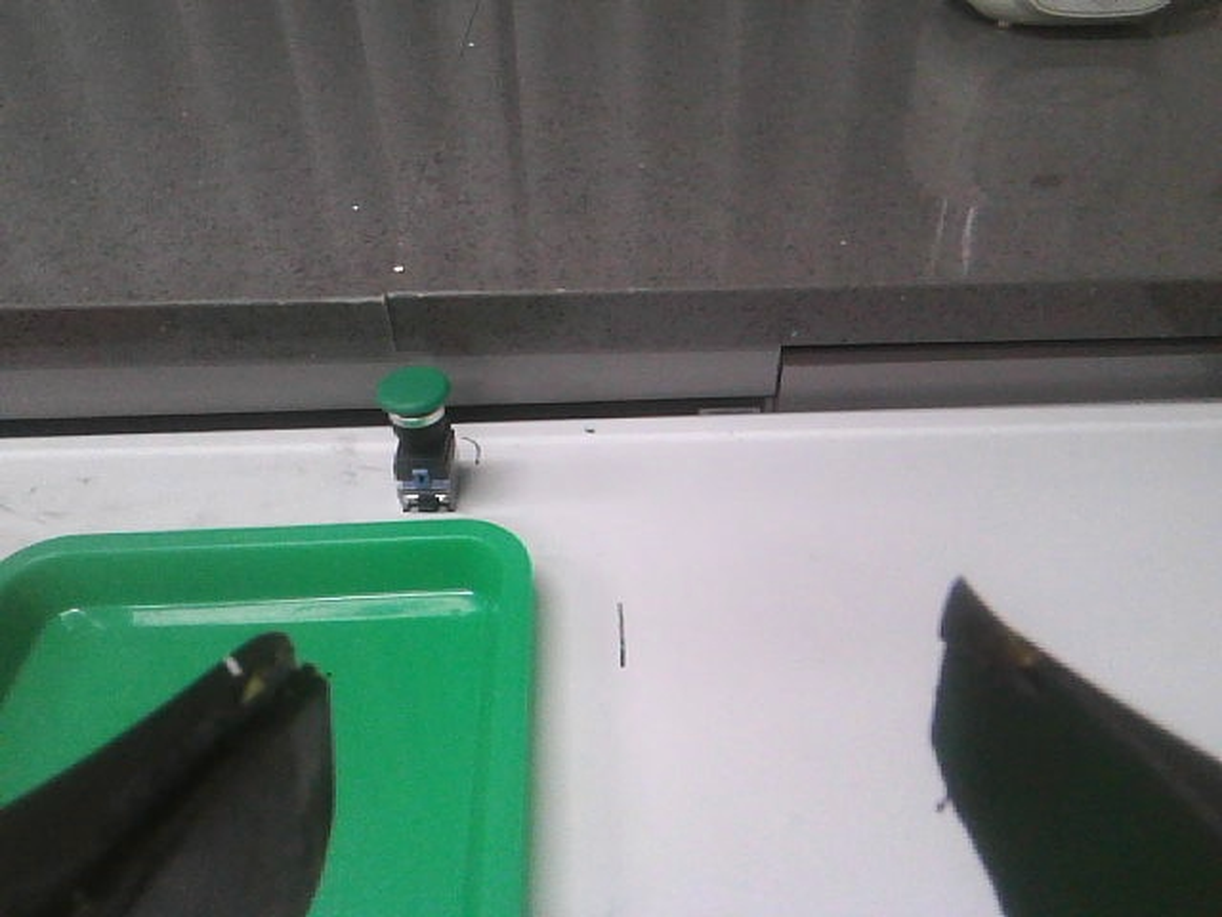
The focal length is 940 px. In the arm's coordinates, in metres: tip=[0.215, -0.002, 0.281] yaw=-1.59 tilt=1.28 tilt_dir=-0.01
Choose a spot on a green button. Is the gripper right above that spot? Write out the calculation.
Green button: pixel (419, 440)
Going straight down, the gripper lands: below the image
Error right in the image ≈ -0.113 m
Error up in the image ≈ 0.315 m
Image right, in the arm's axes = (cos(yaw), sin(yaw)) = (cos(-1.59), sin(-1.59)) = (-0.019, -1.000)
Image up, in the arm's axes = (-sin(yaw), cos(yaw)) = (1.000, -0.019)
Move = error right * image right + error up * image up = -0.113 * (-0.019, -1.000) + 0.315 * (1.000, -0.019) = (0.317, 0.107) m
Target = tip + move = (0.215, -0.002) + (0.317, 0.107) = (0.532, 0.105) m
Length of the move = sqrt(0.317^2 + 0.107^2) = 0.335 m
Lined up (within 0.02 m)? 0.335 >= 0.02, so no
